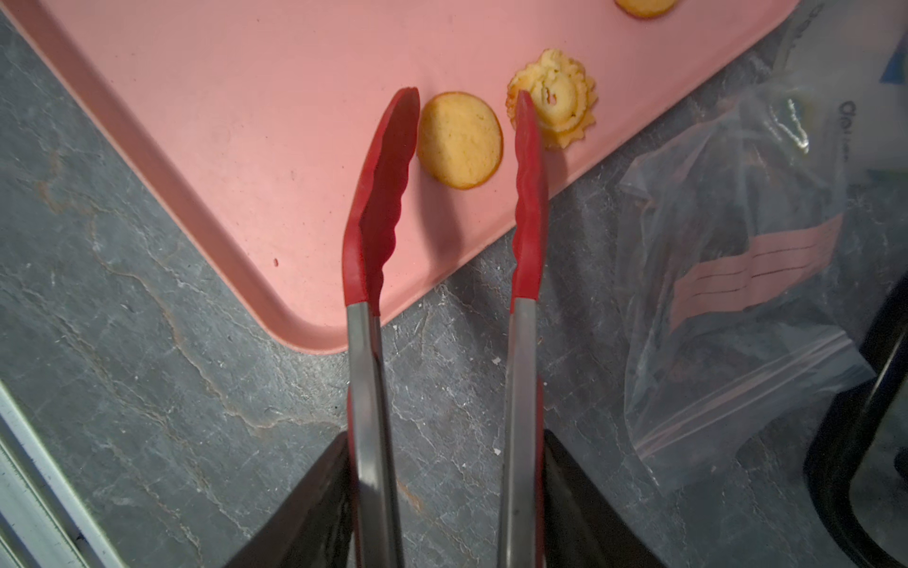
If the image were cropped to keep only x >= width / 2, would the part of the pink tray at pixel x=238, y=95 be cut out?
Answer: yes
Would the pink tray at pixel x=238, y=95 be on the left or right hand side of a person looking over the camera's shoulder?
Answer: left
